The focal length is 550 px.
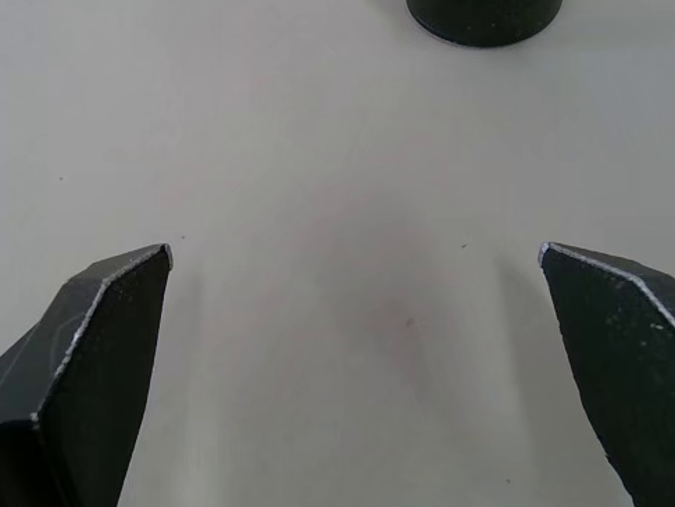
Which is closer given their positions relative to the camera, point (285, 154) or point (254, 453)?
point (254, 453)

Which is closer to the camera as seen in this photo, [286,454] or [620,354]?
[620,354]

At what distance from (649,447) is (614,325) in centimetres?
1.6

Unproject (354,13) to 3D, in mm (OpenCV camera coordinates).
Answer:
(6, -79, 176)

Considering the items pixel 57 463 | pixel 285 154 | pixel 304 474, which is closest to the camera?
pixel 57 463

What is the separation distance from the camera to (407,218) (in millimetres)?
135

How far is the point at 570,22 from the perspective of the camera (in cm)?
16.2

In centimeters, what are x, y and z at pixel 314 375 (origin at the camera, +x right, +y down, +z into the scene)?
(-0.5, 2.6, 11.9)

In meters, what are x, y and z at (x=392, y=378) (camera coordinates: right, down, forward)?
(0.011, 0.026, 0.117)

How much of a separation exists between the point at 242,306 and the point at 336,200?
0.118 ft

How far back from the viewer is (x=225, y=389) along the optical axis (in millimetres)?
120

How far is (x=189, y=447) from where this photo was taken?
115mm

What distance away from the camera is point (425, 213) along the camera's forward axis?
135 millimetres

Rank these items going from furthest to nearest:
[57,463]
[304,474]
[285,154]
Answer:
[285,154] → [304,474] → [57,463]

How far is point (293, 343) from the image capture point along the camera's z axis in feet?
0.403

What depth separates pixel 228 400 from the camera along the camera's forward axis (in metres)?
0.118

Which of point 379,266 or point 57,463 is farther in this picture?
point 379,266

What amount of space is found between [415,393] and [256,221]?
5.8 centimetres

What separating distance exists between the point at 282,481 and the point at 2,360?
0.064 m

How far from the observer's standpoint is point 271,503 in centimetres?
10.9

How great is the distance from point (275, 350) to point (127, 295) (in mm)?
50

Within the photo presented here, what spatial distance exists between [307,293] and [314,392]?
0.023m

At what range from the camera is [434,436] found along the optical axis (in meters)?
0.111
